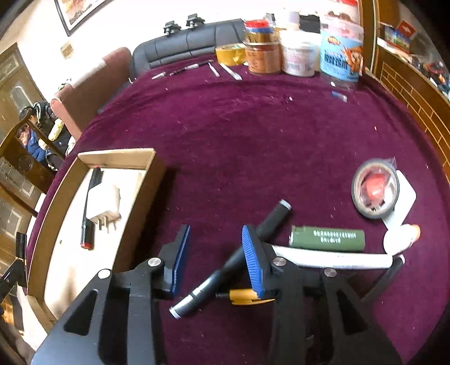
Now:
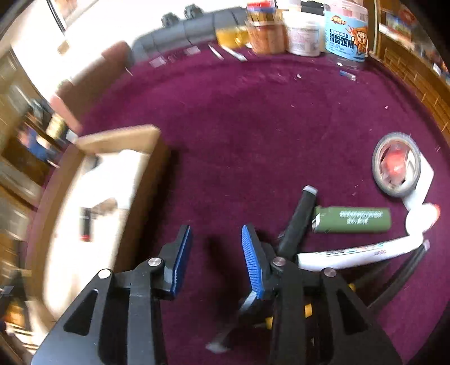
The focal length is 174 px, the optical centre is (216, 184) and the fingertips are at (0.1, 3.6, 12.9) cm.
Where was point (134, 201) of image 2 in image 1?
[131, 213]
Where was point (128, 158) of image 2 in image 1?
[129, 175]
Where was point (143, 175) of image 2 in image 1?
[140, 190]
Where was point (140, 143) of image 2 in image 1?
[140, 161]
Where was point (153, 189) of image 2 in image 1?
[149, 204]
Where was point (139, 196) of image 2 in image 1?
[137, 210]
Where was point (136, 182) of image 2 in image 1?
[134, 196]
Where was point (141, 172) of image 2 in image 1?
[139, 188]
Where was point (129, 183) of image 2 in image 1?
[128, 198]
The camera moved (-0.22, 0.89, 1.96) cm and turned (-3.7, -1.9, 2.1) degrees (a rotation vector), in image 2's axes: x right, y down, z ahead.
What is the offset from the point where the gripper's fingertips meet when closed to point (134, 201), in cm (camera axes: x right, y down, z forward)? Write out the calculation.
Match in image 1: (131, 213)
Lens distortion: small
Corrected for the turn = (131, 213) rotated by (3.7, 1.9, -2.1) degrees = (140, 204)
Parallax in x = 140 - 134 = 6 px, too small to triangulate
Depth ≈ 14.2 cm
Right of the camera ≈ -7.2 cm
Down from the camera ≈ 1.5 cm
From the fingertips = (right, down, depth) - fingertips = (-7.2, 1.5, 14.2) - (0.1, 3.6, 12.9) = (-7.3, -2.1, 1.3) cm
Between the fingers? no
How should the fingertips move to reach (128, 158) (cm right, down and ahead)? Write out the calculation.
Match in image 1: (129, 175)
Lens distortion: too large to triangulate
Depth ≈ 17.7 cm
Right of the camera ≈ -9.8 cm
Down from the camera ≈ -3.0 cm
From the fingertips = (right, down, depth) - fingertips = (-9.8, -3.0, 17.7) - (0.1, 3.6, 12.9) = (-9.9, -6.6, 4.8) cm
Between the fingers? no
